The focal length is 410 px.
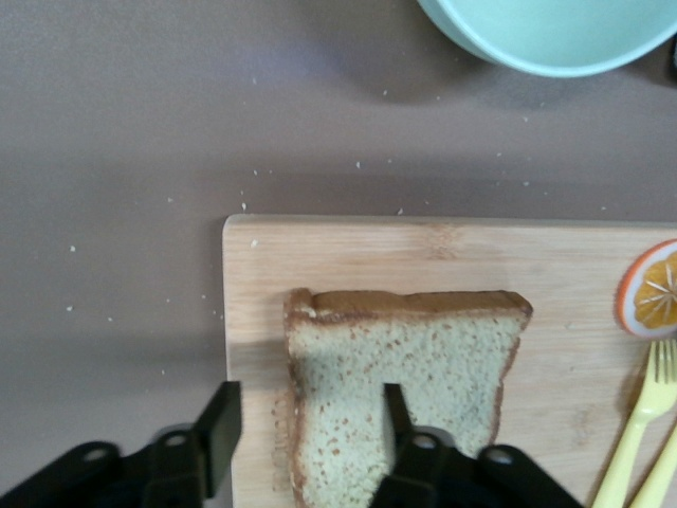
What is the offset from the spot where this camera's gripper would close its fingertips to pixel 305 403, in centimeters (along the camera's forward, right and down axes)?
(0.2, -0.4, 0.0)

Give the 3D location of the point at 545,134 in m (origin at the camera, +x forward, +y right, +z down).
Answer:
(0.196, 0.098, -0.058)

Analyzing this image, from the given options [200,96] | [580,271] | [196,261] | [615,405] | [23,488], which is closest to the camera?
[23,488]

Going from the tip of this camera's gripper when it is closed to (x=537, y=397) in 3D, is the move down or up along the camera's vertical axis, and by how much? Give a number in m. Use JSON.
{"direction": "down", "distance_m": 0.022}

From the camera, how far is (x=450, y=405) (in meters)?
0.176

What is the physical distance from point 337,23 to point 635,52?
0.350ft

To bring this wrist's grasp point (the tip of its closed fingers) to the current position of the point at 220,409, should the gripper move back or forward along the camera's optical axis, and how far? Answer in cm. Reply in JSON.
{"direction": "back", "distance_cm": 3.0}

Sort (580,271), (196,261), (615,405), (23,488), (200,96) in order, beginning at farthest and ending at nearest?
(615,405), (580,271), (196,261), (200,96), (23,488)

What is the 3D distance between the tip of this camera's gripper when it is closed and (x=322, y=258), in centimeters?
6.2

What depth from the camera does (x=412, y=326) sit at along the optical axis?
0.158 metres

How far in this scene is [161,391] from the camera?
8.16 inches

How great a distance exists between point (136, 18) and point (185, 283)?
109mm

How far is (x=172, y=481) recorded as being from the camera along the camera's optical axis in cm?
9.3

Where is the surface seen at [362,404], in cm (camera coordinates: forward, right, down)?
(16.9, 0.9, 6.1)

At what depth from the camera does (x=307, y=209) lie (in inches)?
7.45

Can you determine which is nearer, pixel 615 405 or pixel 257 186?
pixel 257 186

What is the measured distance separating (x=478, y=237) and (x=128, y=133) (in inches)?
6.30

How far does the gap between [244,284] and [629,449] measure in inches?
10.27

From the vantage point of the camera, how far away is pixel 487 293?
191 millimetres

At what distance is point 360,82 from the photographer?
0.173 m

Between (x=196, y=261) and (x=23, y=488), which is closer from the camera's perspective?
(x=23, y=488)

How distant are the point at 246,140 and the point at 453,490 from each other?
14.7 cm

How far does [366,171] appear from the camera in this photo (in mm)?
187

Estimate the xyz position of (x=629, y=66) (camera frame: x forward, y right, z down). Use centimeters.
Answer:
(19.1, 13.6, -9.0)

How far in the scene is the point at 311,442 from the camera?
173mm

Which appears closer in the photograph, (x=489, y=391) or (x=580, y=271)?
(x=489, y=391)

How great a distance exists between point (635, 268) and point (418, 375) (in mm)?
138
